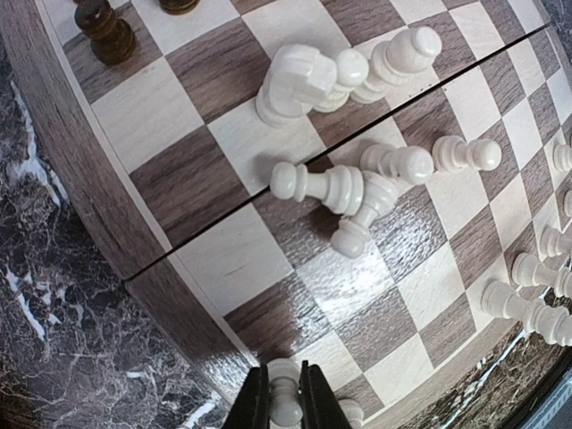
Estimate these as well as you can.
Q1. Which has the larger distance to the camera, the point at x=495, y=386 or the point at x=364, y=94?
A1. point at x=495, y=386

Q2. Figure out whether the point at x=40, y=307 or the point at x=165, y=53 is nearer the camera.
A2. point at x=165, y=53

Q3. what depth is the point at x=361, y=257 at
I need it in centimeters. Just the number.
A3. 11.1

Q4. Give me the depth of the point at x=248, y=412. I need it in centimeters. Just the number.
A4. 6.5

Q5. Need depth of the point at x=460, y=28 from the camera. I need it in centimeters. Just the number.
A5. 10.8

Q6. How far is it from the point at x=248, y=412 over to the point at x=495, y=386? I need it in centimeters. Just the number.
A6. 23.0

